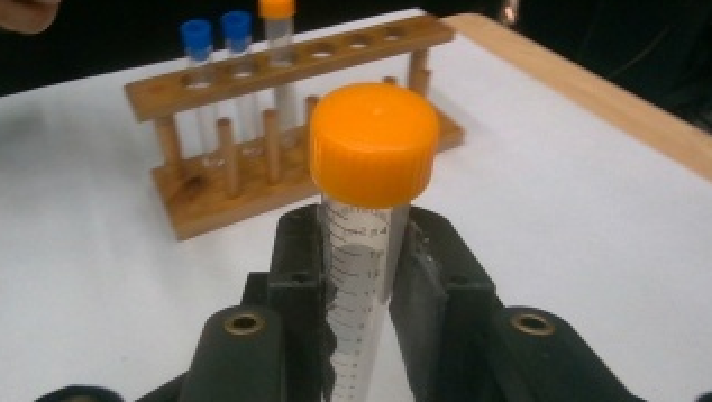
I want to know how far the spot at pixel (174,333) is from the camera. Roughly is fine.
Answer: 26 centimeters
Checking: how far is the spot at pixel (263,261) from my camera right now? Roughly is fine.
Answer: 31 centimeters
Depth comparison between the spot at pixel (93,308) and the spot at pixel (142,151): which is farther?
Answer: The spot at pixel (142,151)
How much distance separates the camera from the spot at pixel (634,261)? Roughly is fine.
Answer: 33 centimeters
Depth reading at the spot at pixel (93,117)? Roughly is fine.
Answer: 42 centimeters
